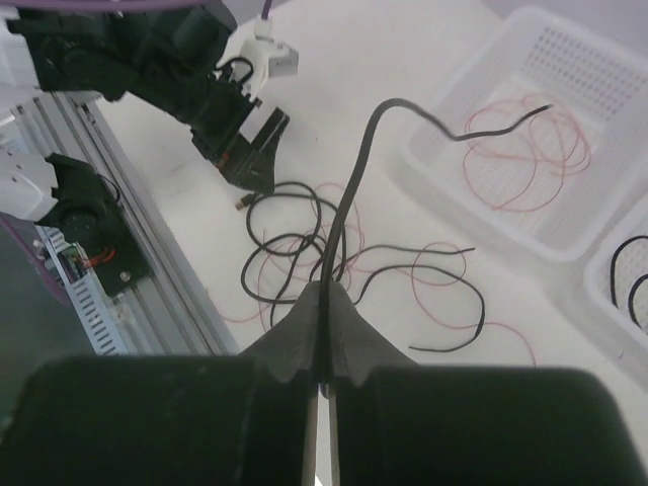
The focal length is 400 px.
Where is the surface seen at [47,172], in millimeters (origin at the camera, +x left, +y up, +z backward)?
(312, 85, -439)

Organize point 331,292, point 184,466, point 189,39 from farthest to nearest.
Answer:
point 189,39 → point 331,292 → point 184,466

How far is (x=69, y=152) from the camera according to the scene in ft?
2.10

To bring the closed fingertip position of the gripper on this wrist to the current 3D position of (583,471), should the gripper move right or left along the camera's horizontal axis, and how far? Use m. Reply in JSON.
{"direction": "right", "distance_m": 0.020}

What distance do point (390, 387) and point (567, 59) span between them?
2.440ft

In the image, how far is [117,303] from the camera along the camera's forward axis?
0.55 metres

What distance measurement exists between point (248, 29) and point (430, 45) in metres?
0.34

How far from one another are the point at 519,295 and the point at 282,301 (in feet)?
1.09

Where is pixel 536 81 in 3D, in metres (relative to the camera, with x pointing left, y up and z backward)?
(-0.353, 0.279, -0.655)

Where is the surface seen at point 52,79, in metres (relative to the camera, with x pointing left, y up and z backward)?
(0.220, 0.136, -0.315)

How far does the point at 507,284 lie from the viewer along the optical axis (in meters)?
0.56

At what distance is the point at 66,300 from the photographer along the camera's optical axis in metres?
0.56

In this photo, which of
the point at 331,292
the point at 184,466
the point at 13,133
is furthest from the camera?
the point at 13,133

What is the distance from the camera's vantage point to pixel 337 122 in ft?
2.15

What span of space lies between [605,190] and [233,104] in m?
0.48

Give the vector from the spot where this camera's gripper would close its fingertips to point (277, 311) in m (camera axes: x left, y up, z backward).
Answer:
(0.064, -0.070, -0.400)

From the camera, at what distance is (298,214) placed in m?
0.60

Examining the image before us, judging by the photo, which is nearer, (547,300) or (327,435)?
(327,435)

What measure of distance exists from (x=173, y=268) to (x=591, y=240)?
1.808 feet

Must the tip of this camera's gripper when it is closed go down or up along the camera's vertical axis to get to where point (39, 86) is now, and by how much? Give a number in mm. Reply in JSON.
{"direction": "up", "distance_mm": 148}

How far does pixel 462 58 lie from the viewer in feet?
2.28

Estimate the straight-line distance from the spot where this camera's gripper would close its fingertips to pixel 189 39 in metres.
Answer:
0.30

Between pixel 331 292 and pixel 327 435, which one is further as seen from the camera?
pixel 327 435

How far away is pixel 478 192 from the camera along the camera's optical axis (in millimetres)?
599

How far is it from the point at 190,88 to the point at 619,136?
0.61 meters

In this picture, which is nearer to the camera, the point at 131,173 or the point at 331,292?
the point at 331,292

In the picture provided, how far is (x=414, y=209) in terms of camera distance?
598 mm
